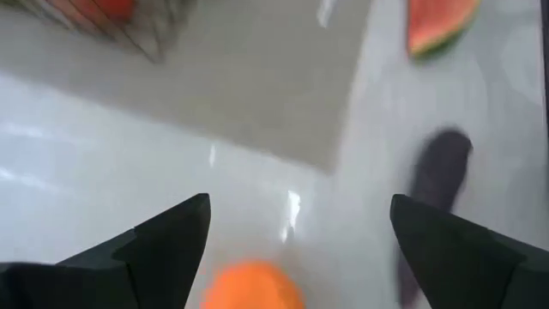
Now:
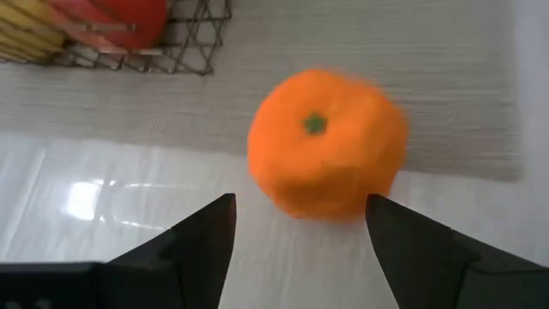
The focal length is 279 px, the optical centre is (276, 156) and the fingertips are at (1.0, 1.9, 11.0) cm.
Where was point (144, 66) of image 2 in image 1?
[101, 36]
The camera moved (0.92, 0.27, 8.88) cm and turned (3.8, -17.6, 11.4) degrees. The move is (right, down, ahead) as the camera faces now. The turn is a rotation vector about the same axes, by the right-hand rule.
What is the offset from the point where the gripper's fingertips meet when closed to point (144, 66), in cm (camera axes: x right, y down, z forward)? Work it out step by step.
Same point in image 1: (101, 36)
Lens distortion: small
Without the rotation = (101, 36) rotated by (-3.8, 17.6, -11.4) degrees = (191, 95)
Parallax in x = 191 - 144 = 47 px
Pixels from centre = 191 - 276 = -85 px
Depth = (focal length × move right - pixels from centre × move ahead) / parallax = (279 × 0.92 - (-85) × 8.88) / 47 = (256.68 - (-754.8)) / 47 = 1011.48 / 47 = 21.5 cm
Right of the camera = (x - centre x) × depth / focal length = (144 - 276) × 21.5 / 279 = -10.2 cm
Down from the camera = (y - centre y) × depth / focal length = (66 - 156) × 21.5 / 279 = -6.9 cm
Offset = (right, down, depth) - fingertips = (-10.2, -6.9, 21.5) - (1.0, 1.9, 11.0) = (-11.2, -8.8, 10.5) cm
Between the fingers? no
